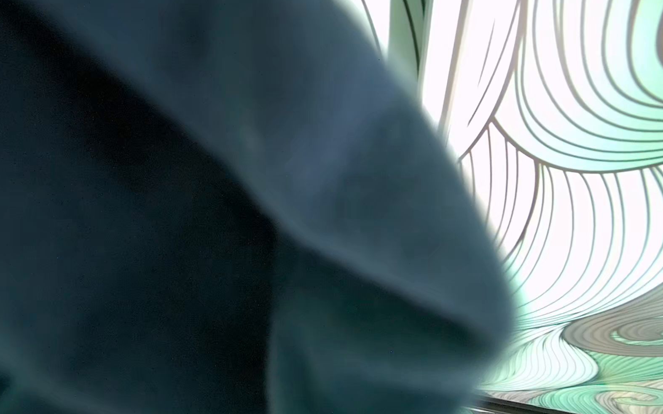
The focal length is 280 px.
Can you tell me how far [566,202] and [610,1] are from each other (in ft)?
0.516

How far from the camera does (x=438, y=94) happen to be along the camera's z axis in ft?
0.669

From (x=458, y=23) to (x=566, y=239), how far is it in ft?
0.812

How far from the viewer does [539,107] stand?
209 millimetres

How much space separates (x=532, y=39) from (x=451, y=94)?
0.047 meters

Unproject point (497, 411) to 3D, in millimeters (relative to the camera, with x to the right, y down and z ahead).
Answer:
(448, 522, 830)

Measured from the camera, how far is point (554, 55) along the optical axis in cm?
18.4

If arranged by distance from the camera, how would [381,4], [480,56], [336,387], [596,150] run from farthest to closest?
1. [596,150]
2. [480,56]
3. [381,4]
4. [336,387]

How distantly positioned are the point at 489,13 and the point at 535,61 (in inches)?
1.76

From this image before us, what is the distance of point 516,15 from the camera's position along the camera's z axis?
16.9 cm

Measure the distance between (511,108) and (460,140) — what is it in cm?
3.6

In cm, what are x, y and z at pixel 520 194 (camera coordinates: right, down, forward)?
(16.5, -1.1, 27.1)

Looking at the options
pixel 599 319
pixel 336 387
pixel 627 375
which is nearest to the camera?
pixel 336 387

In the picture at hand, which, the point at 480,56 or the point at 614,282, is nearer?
the point at 480,56

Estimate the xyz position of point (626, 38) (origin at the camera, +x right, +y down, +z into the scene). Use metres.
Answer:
(0.160, -0.087, 0.174)

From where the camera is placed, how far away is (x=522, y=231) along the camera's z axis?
30.8cm

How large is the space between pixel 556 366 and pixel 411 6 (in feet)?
2.227

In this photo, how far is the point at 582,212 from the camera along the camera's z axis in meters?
0.278

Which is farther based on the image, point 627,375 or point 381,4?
point 627,375

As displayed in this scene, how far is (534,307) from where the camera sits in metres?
0.423

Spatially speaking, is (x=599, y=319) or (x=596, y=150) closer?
(x=596, y=150)

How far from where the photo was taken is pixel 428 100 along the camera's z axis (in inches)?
8.17

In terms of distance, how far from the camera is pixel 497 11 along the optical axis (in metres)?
0.168
